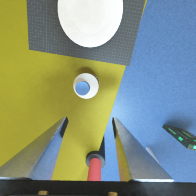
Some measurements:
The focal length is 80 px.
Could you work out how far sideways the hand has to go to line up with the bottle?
Left: 0.8in.
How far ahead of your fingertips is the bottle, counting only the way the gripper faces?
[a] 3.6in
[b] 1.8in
[a] 3.6in
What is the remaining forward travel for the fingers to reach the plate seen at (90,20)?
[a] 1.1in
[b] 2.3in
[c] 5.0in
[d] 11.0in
[d] 11.0in
